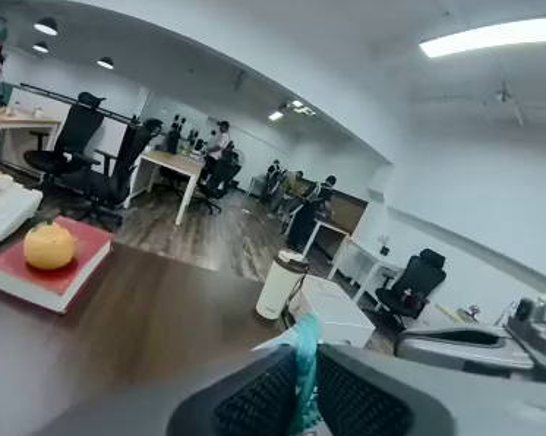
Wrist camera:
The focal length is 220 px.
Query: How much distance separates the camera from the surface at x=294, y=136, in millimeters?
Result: Approximately 5428 mm
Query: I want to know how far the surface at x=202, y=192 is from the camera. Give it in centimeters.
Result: Approximately 397.5 cm
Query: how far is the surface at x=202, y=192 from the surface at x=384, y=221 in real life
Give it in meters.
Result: Approximately 3.162 m
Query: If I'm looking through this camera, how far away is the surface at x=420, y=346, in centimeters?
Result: Approximately 12.5 cm
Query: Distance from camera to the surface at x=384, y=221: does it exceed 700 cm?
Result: No
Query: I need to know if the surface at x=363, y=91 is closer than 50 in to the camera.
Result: No
